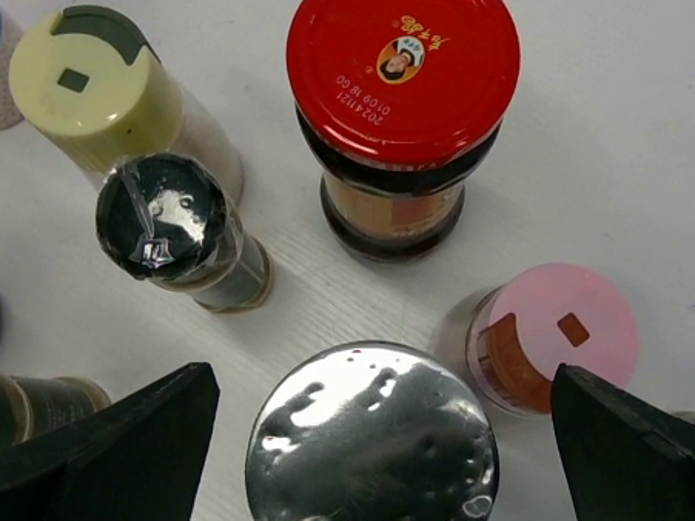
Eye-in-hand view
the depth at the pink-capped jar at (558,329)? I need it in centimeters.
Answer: 17.8
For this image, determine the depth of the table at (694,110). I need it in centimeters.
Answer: 30.5
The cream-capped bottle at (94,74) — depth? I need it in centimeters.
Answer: 20.3
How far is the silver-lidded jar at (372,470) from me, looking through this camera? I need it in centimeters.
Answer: 12.8
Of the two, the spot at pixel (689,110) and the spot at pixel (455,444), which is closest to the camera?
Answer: spot at pixel (455,444)
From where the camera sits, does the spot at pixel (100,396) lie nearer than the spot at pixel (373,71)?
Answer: no
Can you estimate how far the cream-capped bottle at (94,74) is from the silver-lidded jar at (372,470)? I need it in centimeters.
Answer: 15.5
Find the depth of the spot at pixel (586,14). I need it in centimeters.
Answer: 32.0
